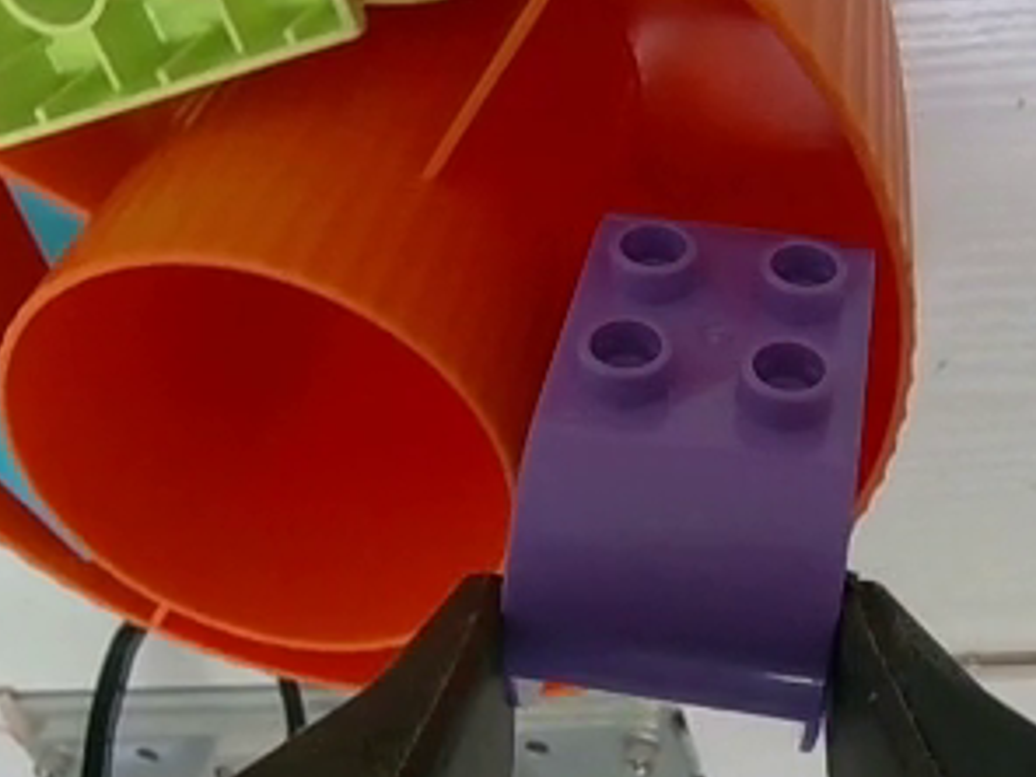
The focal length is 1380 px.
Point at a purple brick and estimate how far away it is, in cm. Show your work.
Location: (691, 456)
Opposite edges: (529, 436), (857, 488)
Apparent size = √((857 − 529)² + (488 − 436)²) = 332 px
Actual size ≈ 3.3 cm
Depth = focal length × actual size / apparent size = 1380 × 3.3 / 332 = 13.7 cm
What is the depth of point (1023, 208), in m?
0.260
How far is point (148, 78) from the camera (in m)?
0.151
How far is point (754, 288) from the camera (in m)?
0.155
